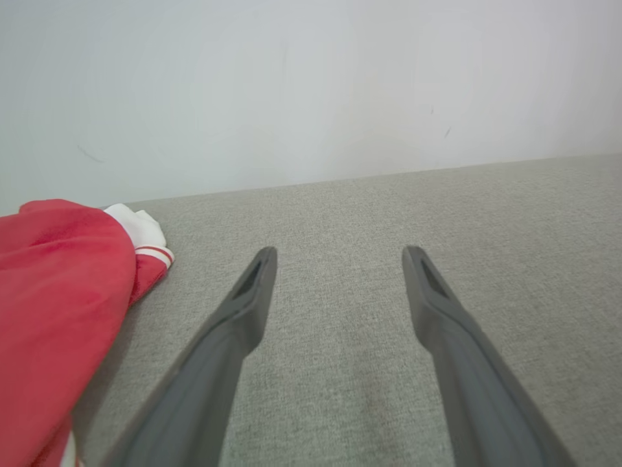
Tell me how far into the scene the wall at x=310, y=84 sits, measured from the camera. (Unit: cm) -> 45.5 cm
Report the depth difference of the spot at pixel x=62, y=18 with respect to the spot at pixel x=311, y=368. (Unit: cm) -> 23.6 cm
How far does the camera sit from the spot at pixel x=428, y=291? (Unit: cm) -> 7.8 cm
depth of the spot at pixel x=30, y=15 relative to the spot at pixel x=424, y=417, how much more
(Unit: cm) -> 25.5 cm
